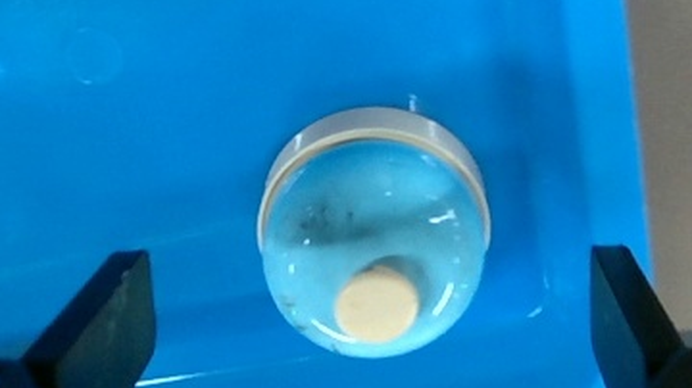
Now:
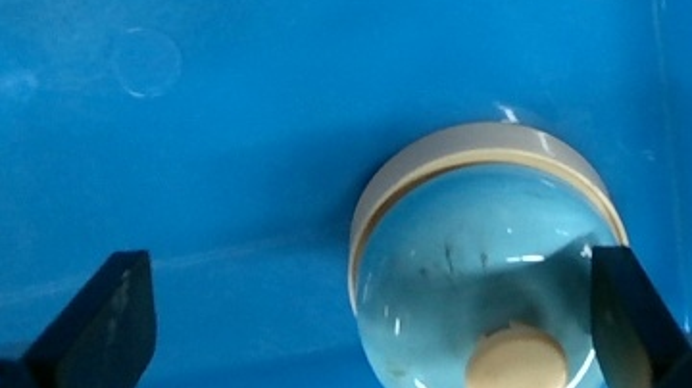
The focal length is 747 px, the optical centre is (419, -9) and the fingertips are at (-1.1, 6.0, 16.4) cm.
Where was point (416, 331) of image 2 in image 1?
[303, 271]
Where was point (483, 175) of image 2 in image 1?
[361, 149]
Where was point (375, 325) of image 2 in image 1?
[276, 268]
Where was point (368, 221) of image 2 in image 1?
[272, 186]
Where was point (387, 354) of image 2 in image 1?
[283, 290]
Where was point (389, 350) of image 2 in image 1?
[285, 287]
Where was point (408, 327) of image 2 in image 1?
[299, 269]
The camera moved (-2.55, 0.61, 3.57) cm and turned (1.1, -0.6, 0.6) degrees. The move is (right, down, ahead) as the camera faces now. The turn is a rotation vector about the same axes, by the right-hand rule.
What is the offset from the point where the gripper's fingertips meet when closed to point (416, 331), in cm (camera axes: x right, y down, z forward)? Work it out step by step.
In image 1: (303, 271)
Lens distortion: small
With the camera's turn undone = (303, 271) rotated by (-1.1, 0.6, -0.6) degrees = (313, 288)
Parallax in x = 313 − 416 = -103 px
Pixels from centre = 313 − 419 = -106 px
Depth = (focal length × move right − pixels from centre × move ahead) / parallax = (747 × (-2.55) − (-106) × 3.57) / (-103) = (-1904.85 − (-378.42)) / (-103) = -1526.43 / (-103) = 14.8 cm
Right of the camera = (x − centre x) × depth / focal length = (416 − 419) × 14.8 / 747 = -0.1 cm
Down from the camera = (y − centre y) × depth / focal length = (331 − (-9)) × 14.8 / 747 = 6.7 cm
Offset = (right, down, depth) − fingertips = (-0.1, 6.7, 14.8) − (-1.1, 6.0, 16.4) = (1.0, 0.7, -1.6) cm
Between the fingers? yes
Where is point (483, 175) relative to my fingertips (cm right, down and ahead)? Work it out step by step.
In image 1: (361, 149)
Lens distortion: small
With the camera's turn undone = (361, 149) rotated by (-1.1, 0.6, -0.6) degrees = (370, 164)
Parallax in x = 370 − 483 = -113 px
Pixels from centre = 370 − 419 = -49 px
Depth = (focal length × move right − pixels from centre × move ahead) / parallax = (747 × (-2.55) − (-49) × 3.57) / (-113) = (-1904.85 − (-174.93)) / (-113) = -1729.92 / (-113) = 15.3 cm
Right of the camera = (x − centre x) × depth / focal length = (483 − 419) × 15.3 / 747 = 1.3 cm
Down from the camera = (y − centre y) × depth / focal length = (175 − (-9)) × 15.3 / 747 = 3.8 cm
Offset = (right, down, depth) − fingertips = (1.3, 3.8, 15.3) − (-1.1, 6.0, 16.4) = (2.4, -2.2, -1.1) cm
Between the fingers? no
